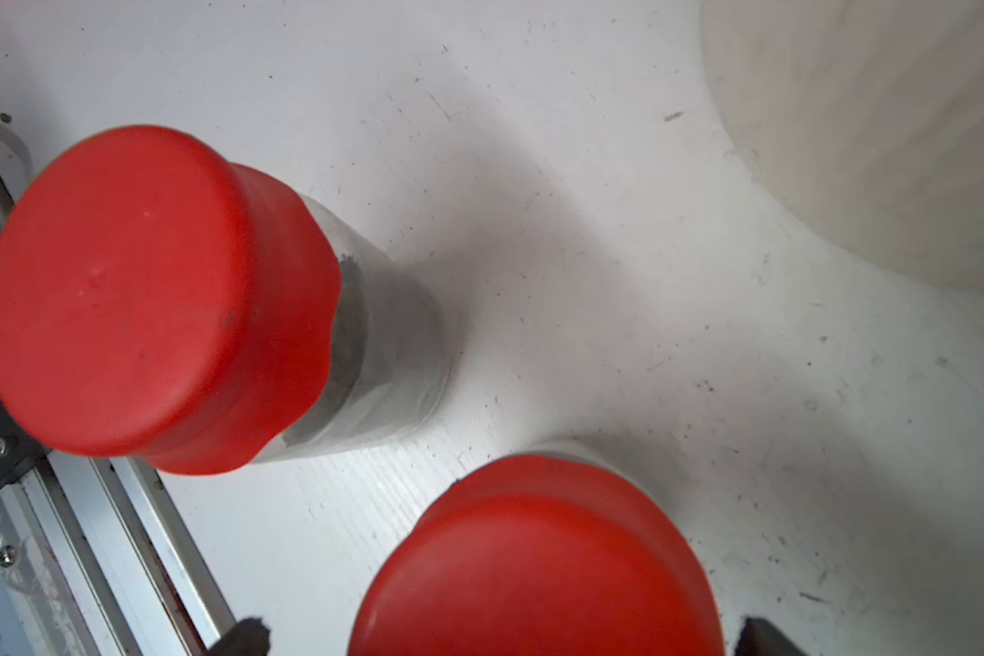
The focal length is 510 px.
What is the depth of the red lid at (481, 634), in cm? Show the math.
Physical size ≈ 6.2 cm
Edges: (352, 634), (721, 634)
Size in the image = 721 − 352 = 369 px
Depth = focal length × physical size ÷ size in the image = 510 × 6.2 ÷ 369 = 8.6 cm
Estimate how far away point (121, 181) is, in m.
0.10
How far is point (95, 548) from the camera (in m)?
0.25
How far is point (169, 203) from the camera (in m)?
0.10
